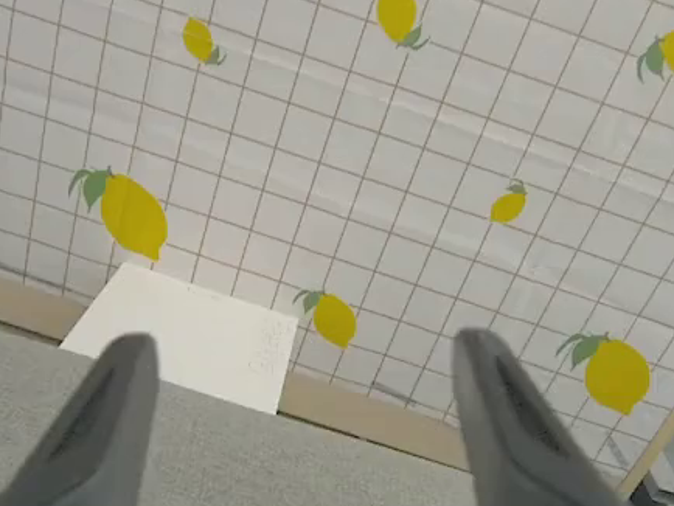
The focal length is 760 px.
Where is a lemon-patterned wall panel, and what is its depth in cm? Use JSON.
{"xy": [253, 83], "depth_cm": 76.8}
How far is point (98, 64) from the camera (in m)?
0.775
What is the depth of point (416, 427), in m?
0.943
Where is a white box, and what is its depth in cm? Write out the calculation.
Location: (194, 339)
Endpoints: (93, 300), (290, 363)
Size in the image = √((290 - 93)² + (363 - 300)²) = 207 px
Physical size ≈ 22.2 cm
Distance from the camera = focal length × physical size / size in the image = 760 × 22.2 / 207 = 81.5 cm
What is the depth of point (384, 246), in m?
0.836
